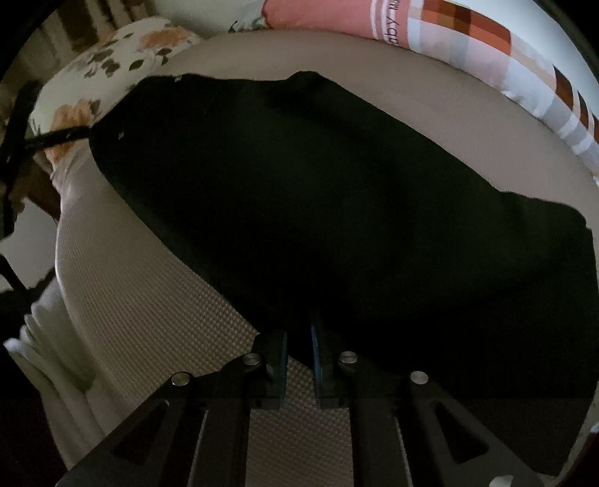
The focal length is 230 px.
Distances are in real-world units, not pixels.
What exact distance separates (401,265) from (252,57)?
421 mm

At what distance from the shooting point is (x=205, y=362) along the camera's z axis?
126mm

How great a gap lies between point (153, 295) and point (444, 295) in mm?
199

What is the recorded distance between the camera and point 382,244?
0.133 meters

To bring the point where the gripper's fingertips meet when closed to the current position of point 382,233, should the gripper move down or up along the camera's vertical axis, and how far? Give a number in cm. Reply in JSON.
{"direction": "up", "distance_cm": 4.9}

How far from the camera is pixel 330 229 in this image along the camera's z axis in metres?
0.136

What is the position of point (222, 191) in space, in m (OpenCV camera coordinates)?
(-0.053, -0.043, 0.151)

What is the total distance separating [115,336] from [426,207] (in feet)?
0.852

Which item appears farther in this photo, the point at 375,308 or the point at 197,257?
the point at 197,257

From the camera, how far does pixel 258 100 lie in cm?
18.6

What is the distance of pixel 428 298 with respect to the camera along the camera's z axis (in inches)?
4.61

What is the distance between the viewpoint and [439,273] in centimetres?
12.2

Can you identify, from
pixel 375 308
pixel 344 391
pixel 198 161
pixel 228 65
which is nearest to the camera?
pixel 344 391

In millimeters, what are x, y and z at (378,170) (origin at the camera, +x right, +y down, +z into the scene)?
(59, -62, 155)

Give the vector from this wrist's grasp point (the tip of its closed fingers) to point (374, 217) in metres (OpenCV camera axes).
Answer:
(0.047, -0.060, 0.011)

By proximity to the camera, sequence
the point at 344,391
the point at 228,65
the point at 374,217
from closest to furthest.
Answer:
the point at 344,391 → the point at 374,217 → the point at 228,65

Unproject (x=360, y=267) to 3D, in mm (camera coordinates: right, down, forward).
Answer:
(35, 8, 127)

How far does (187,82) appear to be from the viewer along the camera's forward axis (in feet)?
0.703

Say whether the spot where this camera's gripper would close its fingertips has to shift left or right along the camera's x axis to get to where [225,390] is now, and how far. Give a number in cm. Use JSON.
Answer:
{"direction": "left", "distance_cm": 2.3}

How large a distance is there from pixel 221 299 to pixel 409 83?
1.109 feet

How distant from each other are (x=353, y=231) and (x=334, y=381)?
90 mm

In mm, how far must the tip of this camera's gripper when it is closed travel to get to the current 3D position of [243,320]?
35

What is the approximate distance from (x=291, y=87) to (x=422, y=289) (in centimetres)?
21.4

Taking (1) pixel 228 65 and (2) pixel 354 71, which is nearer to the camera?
(2) pixel 354 71

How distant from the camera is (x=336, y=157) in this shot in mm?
159

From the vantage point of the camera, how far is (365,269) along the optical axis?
12.7cm

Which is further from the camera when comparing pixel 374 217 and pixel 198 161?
pixel 198 161
